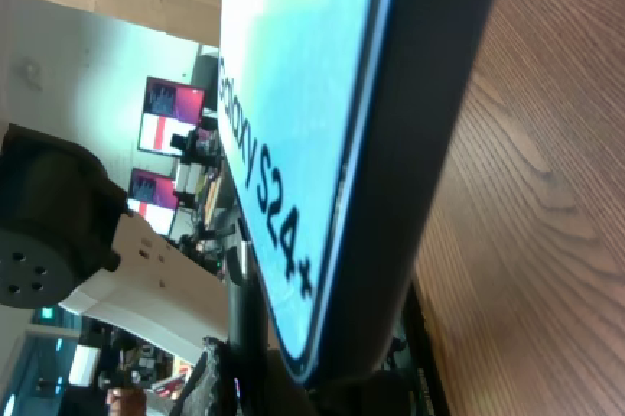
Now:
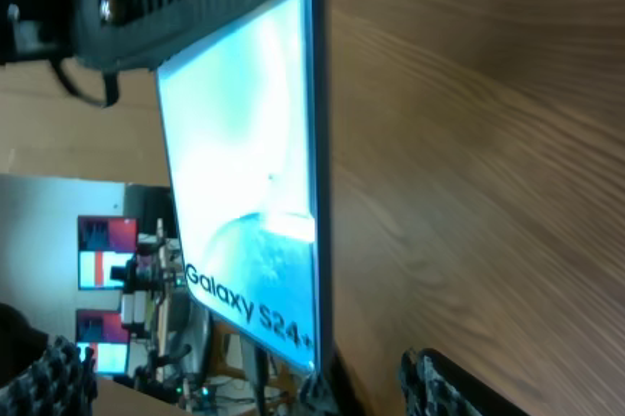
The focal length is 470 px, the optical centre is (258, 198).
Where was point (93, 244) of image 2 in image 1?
[157, 108]
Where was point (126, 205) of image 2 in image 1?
[195, 75]
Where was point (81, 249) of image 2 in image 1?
[146, 110]
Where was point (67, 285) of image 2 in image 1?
[126, 142]
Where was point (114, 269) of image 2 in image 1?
[175, 137]
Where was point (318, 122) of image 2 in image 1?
moved
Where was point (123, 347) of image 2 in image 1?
[170, 212]
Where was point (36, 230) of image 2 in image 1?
[105, 82]
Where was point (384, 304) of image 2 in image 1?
[493, 241]
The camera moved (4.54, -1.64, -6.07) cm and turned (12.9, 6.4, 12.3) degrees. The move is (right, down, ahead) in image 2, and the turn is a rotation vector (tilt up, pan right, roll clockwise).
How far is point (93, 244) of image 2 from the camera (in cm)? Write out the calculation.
Match in image 1: (157, 108)
Lens distortion: small
With the camera's turn undone = (157, 108) rotated by (-12.9, -6.4, -12.3) degrees = (96, 243)
Parallax in x = 96 - 93 = 3 px, too small to triangulate
Estimated depth ≈ 267.6 cm
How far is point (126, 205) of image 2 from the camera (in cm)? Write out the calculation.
Match in image 1: (195, 75)
Lens distortion: small
With the camera's turn undone = (195, 75) rotated by (-12.9, -6.4, -12.3) degrees = (130, 203)
Parallax in x = 130 - 126 = 4 px, too small to triangulate
Estimated depth ≈ 365.3 cm
